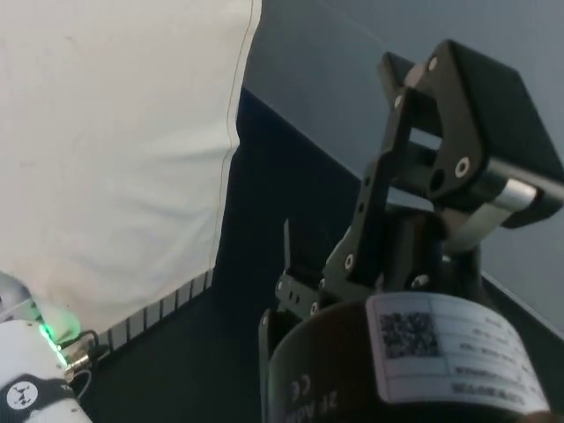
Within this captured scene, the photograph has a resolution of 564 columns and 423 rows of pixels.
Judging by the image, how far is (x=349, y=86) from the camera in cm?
147.9

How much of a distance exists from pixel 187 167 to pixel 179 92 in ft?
0.519

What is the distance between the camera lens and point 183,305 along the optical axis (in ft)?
3.968

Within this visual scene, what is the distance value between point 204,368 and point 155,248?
315 millimetres

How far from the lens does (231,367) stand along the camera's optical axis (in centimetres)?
114.1

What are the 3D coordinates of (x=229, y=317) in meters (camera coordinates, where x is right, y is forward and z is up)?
(-0.122, 1.213, -0.218)

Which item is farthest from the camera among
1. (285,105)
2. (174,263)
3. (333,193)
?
(285,105)

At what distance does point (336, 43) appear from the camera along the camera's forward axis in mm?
1445

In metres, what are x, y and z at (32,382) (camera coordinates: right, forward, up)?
(-0.334, 0.720, -0.214)

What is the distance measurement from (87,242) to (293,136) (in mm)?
949

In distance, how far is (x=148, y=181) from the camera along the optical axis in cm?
81.8

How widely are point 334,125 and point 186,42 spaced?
94.2cm

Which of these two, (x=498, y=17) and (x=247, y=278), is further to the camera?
(x=247, y=278)

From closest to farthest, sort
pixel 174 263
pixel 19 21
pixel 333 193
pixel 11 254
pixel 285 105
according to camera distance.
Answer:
pixel 19 21 → pixel 11 254 → pixel 174 263 → pixel 333 193 → pixel 285 105

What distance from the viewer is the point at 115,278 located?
0.931 metres

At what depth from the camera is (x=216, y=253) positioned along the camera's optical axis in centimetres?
115.6

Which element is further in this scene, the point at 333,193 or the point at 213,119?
the point at 333,193

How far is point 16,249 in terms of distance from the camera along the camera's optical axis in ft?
2.313

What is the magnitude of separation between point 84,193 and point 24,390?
270 mm

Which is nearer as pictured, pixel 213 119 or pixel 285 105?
pixel 213 119

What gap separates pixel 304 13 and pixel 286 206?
0.533 metres

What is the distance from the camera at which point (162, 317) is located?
1.174 metres

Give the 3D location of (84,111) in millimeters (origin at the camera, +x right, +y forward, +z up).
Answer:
(-237, 641, 131)
